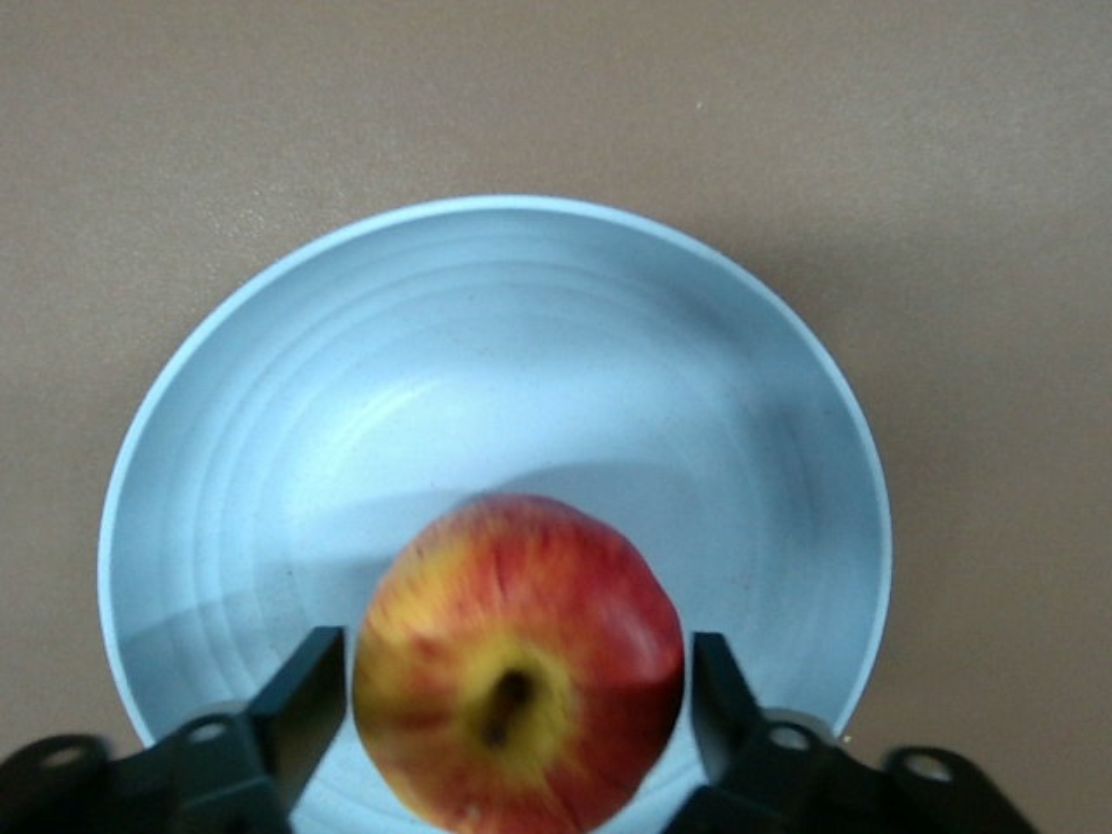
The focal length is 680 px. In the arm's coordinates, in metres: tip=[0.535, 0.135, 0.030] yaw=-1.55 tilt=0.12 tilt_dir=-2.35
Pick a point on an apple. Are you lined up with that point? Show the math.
Apple: pixel (518, 678)
Spot straight below the gripper: (519, 679)
Error right in the image ~ -0.001 m
Error up in the image ~ 0.018 m
Image right, in the arm's axes = (cos(yaw), sin(yaw)) = (cos(-1.55), sin(-1.55)) = (0.021, -1.000)
Image up, in the arm's axes = (-sin(yaw), cos(yaw)) = (1.000, 0.021)
Move = error right * image right + error up * image up = -0.001 * (0.021, -1.000) + 0.018 * (1.000, 0.021) = (0.018, 0.001) m
Target = tip + move = (0.535, 0.135) + (0.018, 0.001) = (0.553, 0.136) m
Length of the move = sqrt(0.018**2 + 0.001**2) = 0.018 m
Lined up (within 0.02 m)? 0.018 < 0.02, so yes
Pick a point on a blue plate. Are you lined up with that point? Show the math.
Blue plate: pixel (445, 351)
Spot straight below the gripper: (519, 679)
Error right in the image ~ -0.016 m
Error up in the image ~ 0.078 m
Image right, in the arm's axes = (cos(yaw), sin(yaw)) = (cos(-1.55), sin(-1.55)) = (0.021, -1.000)
Image up, in the arm's axes = (-sin(yaw), cos(yaw)) = (1.000, 0.021)
Move = error right * image right + error up * image up = -0.016 * (0.021, -1.000) + 0.078 * (1.000, 0.021) = (0.078, 0.018) m
Target = tip + move = (0.535, 0.135) + (0.078, 0.018) = (0.613, 0.153) m
Length of the move = sqrt(0.078**2 + 0.018**2) = 0.080 m
Lined up (within 0.02 m)? 0.080 >= 0.02, so no
